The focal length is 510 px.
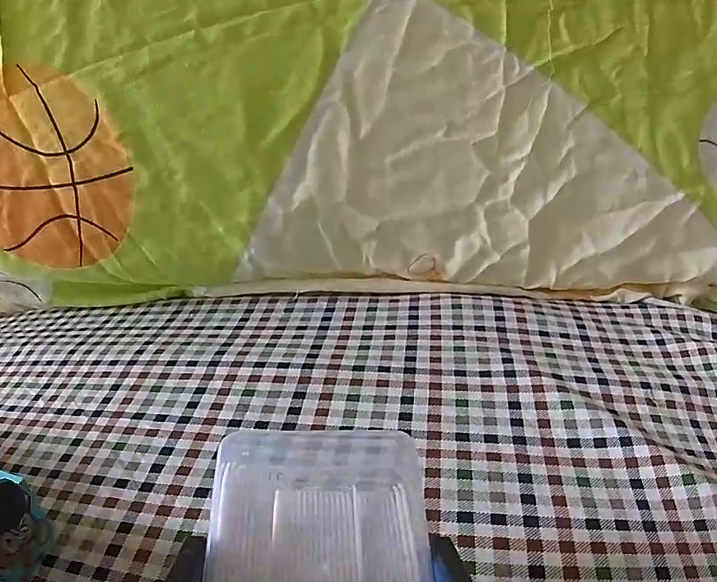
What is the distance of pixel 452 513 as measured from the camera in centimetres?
17.8

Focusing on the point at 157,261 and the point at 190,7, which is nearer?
the point at 190,7

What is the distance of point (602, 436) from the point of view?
8.41 inches

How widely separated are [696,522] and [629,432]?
0.188 ft

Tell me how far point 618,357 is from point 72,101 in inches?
14.54

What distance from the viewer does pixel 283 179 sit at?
305 millimetres

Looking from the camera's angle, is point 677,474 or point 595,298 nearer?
point 677,474

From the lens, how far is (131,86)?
27.3cm

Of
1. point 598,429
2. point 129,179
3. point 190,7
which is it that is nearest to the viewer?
point 598,429

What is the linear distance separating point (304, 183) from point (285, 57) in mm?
81

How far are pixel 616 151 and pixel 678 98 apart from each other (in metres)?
0.07

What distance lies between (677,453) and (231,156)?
0.29m

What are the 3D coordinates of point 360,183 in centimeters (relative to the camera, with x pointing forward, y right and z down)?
(30.8, 0.2, -6.7)

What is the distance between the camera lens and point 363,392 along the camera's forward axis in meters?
0.25

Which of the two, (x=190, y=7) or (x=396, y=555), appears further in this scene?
(x=190, y=7)

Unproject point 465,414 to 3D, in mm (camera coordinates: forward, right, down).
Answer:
(234, 52, 57)

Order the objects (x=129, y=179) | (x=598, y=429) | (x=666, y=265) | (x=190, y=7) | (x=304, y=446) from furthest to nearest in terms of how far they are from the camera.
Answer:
1. (x=666, y=265)
2. (x=129, y=179)
3. (x=190, y=7)
4. (x=598, y=429)
5. (x=304, y=446)

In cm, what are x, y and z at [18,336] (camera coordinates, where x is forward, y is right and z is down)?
(33.2, -26.4, 2.1)

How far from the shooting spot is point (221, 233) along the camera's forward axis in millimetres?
317

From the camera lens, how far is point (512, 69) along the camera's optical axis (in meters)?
0.28

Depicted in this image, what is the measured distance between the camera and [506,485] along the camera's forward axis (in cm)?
19.2

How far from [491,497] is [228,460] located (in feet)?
0.38

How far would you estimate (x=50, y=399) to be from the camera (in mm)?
257
